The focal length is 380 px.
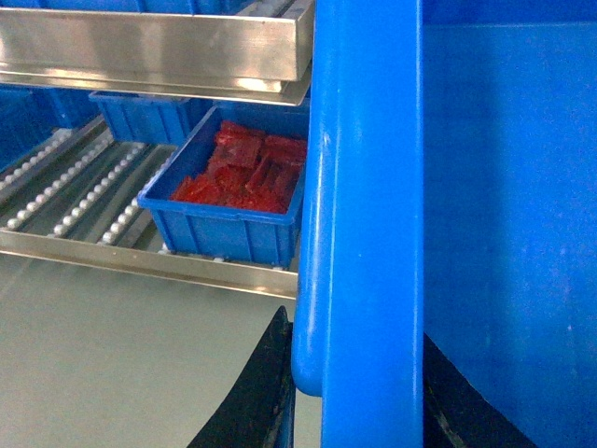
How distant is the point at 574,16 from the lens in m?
0.250

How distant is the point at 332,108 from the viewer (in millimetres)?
69

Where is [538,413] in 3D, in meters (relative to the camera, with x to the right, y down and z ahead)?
(0.116, 0.091, 0.187)

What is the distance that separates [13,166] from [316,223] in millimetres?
1509

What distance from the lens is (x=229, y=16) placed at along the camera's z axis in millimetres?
438

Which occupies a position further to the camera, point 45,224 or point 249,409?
point 45,224

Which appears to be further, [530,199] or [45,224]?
[45,224]

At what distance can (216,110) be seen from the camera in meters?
1.124

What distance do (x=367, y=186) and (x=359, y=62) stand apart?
0.024 m

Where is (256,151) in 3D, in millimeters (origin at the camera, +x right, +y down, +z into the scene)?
(-141, -229, 1066)

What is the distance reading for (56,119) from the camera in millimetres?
1329

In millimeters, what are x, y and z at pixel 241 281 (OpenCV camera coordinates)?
(-155, 115, 890)

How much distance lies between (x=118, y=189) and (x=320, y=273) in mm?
1279

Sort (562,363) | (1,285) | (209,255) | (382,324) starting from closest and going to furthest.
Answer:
(382,324) < (562,363) < (209,255) < (1,285)

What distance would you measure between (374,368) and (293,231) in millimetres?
751

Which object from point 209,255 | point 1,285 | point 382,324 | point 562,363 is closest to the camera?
point 382,324

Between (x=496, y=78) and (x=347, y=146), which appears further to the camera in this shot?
(x=496, y=78)

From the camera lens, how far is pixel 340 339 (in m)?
0.064

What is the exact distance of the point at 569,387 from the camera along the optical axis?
19.0cm

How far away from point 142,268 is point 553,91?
916mm

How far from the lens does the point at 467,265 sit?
21.1 centimetres

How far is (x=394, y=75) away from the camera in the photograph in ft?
0.225
